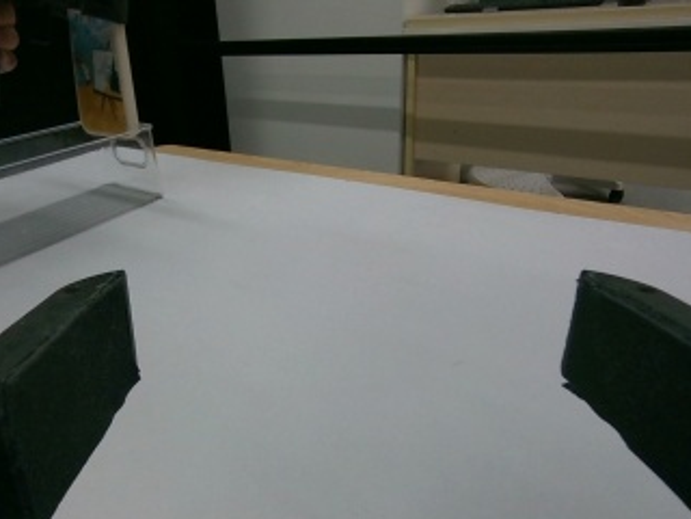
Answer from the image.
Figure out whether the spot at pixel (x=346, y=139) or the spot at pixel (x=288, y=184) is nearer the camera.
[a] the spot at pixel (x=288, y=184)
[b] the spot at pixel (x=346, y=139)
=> a
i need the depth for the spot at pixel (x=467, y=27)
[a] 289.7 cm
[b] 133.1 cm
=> b
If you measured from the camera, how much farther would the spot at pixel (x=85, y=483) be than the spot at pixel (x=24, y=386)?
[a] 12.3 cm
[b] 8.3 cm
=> a
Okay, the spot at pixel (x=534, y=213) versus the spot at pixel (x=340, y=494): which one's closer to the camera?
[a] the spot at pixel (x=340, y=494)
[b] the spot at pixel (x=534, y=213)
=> a
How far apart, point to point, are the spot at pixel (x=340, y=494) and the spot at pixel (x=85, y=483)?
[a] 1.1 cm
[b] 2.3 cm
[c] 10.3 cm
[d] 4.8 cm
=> c
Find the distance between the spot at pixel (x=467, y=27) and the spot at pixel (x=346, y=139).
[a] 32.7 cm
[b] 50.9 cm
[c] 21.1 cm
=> b
